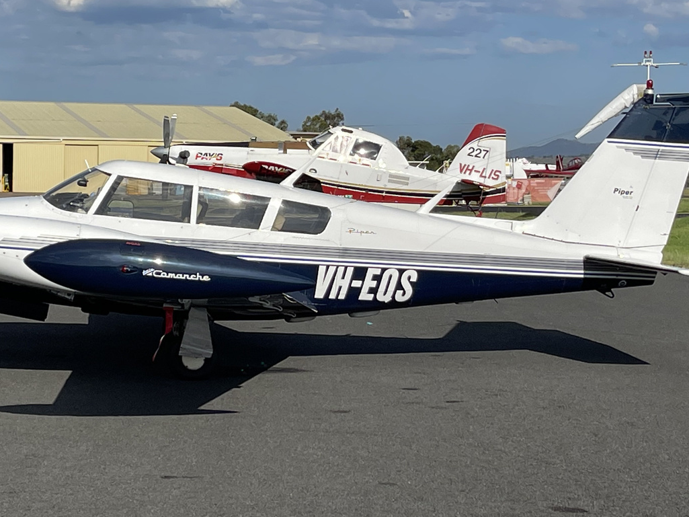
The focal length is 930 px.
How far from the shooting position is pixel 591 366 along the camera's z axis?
970 centimetres

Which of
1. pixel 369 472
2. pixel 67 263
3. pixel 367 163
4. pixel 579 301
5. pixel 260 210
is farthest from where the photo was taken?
pixel 367 163

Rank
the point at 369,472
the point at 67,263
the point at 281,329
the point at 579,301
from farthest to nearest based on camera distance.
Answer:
the point at 579,301
the point at 281,329
the point at 67,263
the point at 369,472

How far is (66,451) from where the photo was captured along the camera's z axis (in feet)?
20.5

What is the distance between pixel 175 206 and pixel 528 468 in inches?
175

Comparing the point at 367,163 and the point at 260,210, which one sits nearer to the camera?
the point at 260,210

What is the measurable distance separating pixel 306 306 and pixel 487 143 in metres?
23.2

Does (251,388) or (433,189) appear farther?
(433,189)

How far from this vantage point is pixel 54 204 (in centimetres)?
911

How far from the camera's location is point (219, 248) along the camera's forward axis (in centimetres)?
903

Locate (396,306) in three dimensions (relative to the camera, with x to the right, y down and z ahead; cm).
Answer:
(53, 49, 955)

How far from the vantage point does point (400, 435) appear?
22.8 ft

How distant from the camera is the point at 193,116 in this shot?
2975 inches

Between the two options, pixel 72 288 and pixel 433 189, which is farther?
pixel 433 189

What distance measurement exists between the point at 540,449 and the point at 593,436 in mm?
598

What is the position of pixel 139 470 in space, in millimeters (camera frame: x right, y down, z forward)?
(-1311, 1354, 5909)

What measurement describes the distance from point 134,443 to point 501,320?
721 cm

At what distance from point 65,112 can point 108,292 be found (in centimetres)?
6841

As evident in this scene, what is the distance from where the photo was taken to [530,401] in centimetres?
812

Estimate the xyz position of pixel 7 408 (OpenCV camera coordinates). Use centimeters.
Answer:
(-269, 120, 732)

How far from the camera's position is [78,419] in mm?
7109

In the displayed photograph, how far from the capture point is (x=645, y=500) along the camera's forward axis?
5.64 metres

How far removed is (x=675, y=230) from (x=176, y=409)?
27.0 metres
